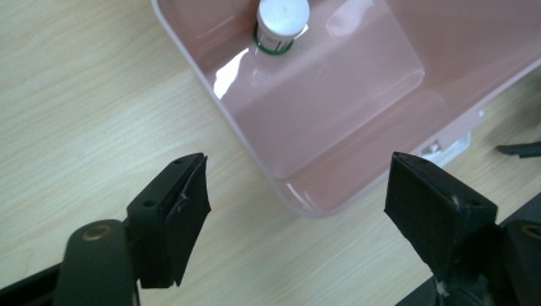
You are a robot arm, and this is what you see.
Input: Given pixel x=109, y=195 and pixel x=385, y=223, return the one closer to the camera.
Output: Should be pixel x=109, y=195.
Input: Estimate depth: pixel x=480, y=63. Roughly is fine.
Output: About 226 millimetres.
Input: Compute the depth of pixel x=226, y=211 in camera coordinates. Roughly is fine.
Output: Pixel x=226, y=211 sits about 265 millimetres away.
Input: What's the distance to pixel x=363, y=255 from the camera position? Roughly is fine.
Output: Roughly 286 millimetres.
